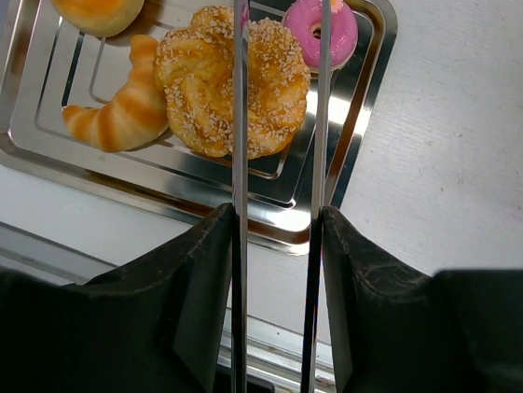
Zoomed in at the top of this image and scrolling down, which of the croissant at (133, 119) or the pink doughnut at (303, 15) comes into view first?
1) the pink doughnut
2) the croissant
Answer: 1) the pink doughnut
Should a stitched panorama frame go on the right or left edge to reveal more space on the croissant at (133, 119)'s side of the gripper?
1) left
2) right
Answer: 1) left
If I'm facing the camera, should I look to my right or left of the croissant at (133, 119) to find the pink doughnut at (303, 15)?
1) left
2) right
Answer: 1) left
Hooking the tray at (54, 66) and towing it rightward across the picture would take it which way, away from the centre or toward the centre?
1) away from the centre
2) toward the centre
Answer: 2) toward the centre
